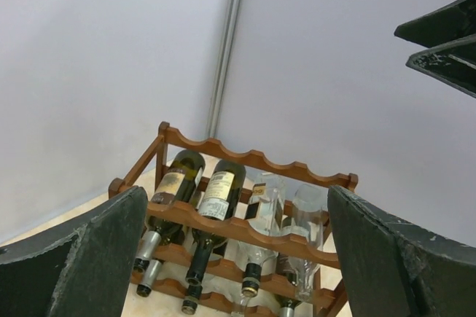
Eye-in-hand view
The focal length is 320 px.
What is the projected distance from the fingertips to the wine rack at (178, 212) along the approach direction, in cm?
17.3 centimeters
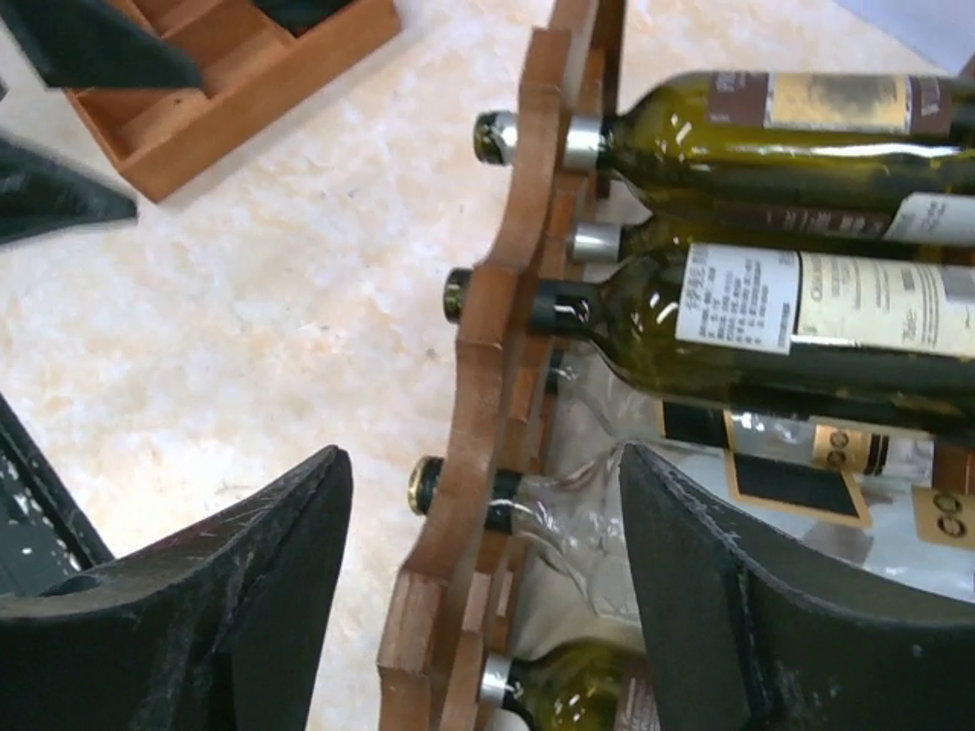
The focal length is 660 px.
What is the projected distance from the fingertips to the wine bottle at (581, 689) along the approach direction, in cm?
1.5 centimeters
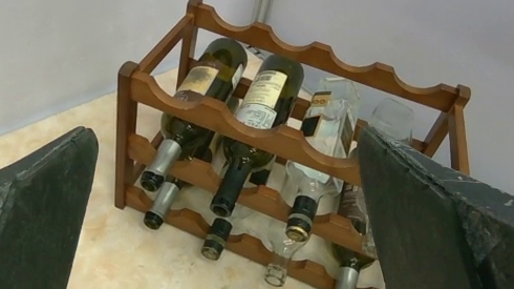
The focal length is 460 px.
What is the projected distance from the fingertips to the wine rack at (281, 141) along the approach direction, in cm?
20.2 centimeters
